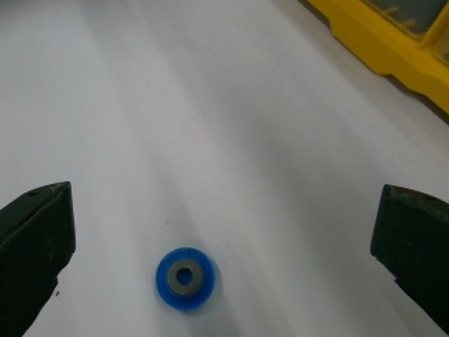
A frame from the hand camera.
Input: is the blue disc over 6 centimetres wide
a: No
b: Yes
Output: a
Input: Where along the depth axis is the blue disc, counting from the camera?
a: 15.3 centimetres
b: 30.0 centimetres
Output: a
